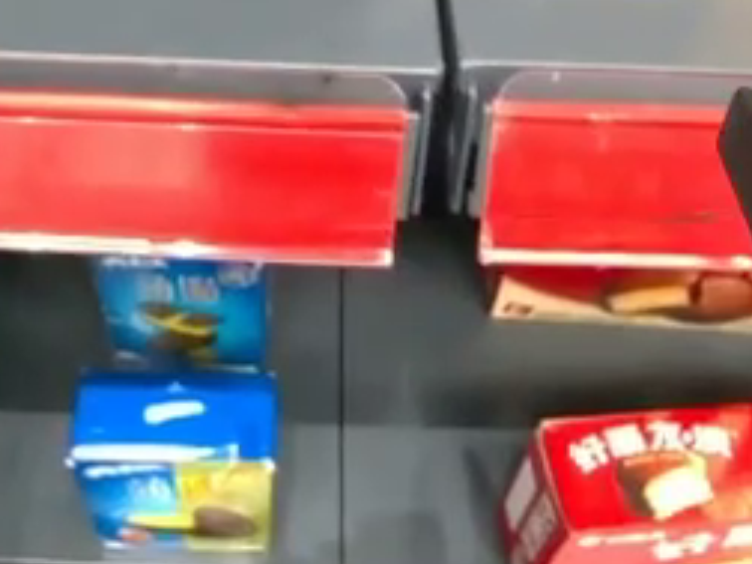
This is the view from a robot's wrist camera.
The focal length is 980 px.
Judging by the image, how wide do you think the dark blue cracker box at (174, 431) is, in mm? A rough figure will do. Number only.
95

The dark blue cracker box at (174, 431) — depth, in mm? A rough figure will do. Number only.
458

